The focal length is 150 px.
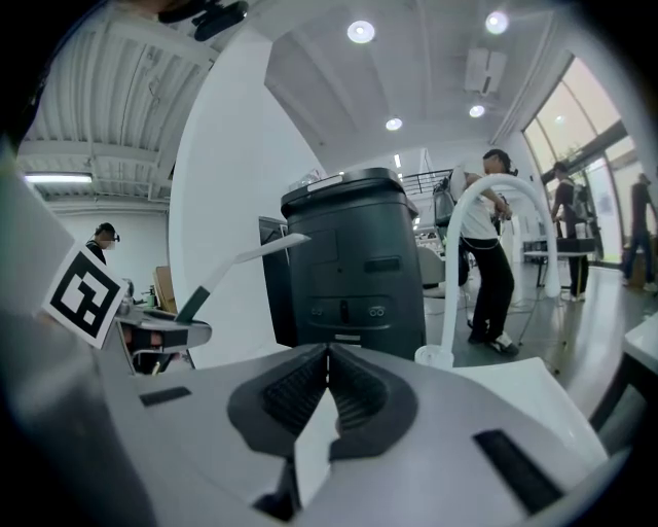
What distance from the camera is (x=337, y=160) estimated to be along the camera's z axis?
4.952 meters

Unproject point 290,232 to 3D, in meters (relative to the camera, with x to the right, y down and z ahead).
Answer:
(-0.176, -0.149, 0.660)

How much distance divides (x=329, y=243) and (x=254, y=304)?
0.325 metres

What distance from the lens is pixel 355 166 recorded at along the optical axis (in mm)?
4939

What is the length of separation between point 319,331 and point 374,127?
227.82 inches

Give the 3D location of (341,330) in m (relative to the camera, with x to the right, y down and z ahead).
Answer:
(0.042, 0.245, 0.561)

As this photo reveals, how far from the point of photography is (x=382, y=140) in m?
4.141

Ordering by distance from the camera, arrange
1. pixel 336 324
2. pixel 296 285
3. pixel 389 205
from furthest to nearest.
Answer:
pixel 296 285, pixel 336 324, pixel 389 205

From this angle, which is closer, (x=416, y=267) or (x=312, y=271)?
(x=416, y=267)

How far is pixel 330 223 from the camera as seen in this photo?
55.5cm

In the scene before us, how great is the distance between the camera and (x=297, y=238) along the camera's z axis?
7.32 inches

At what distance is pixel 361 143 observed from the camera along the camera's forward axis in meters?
4.376

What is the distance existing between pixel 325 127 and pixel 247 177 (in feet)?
17.707

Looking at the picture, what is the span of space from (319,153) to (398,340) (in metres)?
6.271

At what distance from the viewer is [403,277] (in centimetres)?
48.8

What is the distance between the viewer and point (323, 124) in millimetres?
3832

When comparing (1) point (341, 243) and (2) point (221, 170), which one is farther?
(1) point (341, 243)
